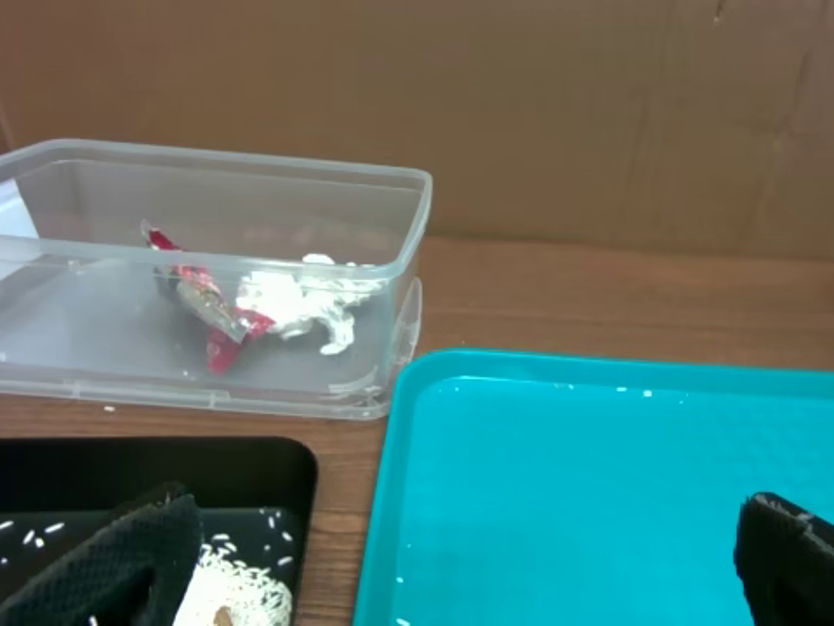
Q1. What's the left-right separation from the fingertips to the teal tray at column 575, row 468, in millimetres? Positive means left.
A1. -62

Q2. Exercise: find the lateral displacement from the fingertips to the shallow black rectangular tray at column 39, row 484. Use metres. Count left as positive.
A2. +0.207

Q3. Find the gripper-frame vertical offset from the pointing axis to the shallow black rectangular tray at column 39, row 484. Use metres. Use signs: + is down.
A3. +0.119

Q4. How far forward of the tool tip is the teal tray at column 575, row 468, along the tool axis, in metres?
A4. 0.187

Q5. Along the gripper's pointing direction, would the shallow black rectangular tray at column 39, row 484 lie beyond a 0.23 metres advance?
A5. nope

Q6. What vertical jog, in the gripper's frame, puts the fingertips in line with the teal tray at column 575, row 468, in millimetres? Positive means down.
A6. +154

